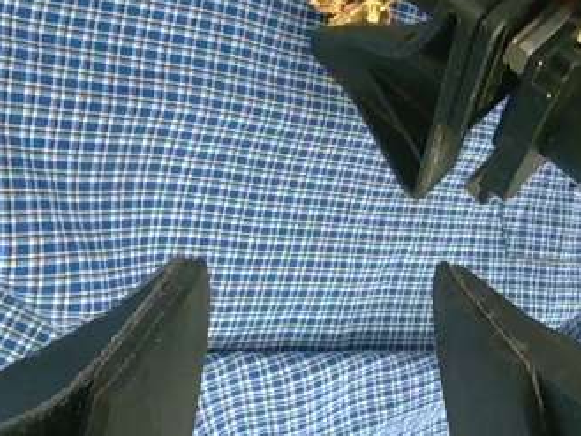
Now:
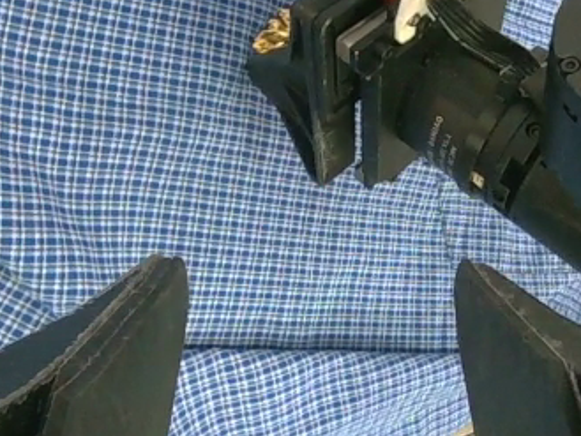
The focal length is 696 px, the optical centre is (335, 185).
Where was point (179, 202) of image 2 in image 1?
[205, 189]
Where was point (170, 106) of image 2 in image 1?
[196, 75]
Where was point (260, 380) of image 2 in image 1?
[289, 387]
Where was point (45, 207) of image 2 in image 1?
[41, 205]
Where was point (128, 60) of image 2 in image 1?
[146, 16]
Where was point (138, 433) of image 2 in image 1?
on the gripper
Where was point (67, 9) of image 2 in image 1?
out of view
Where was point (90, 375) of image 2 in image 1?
on the gripper
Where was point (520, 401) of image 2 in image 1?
on the gripper
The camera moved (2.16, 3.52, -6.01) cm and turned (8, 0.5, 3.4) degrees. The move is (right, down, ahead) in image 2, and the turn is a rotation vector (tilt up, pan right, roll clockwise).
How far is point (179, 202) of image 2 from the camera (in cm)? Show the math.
Match in image 1: (205, 189)
Lens distortion: small
With the camera's turn undone = (205, 189) rotated by (-8, -0.5, -3.4) degrees = (201, 295)
Shift in y = 295 - 202 = 93 px
Pixels from centre = 295 - 185 = 110 px
Depth = (focal length × move down - pixels from centre × move ahead) / shift = (696 × 3.52 - 110 × (-6.01)) / 93 = (2449.92 - (-661.1)) / 93 = 3111.02 / 93 = 33.5 cm
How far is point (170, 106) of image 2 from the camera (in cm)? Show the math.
Match in image 1: (196, 75)
Lens distortion: small
With the camera's turn undone = (196, 75) rotated by (-8, -0.5, -3.4) degrees = (188, 181)
Shift in y = 181 - 106 = 75 px
Pixels from centre = 181 - 185 = -4 px
Depth = (focal length × move down - pixels from centre × move ahead) / shift = (696 × 3.52 - (-4) × (-6.01)) / 75 = (2449.92 - 24.04) / 75 = 2425.88 / 75 = 32.3 cm
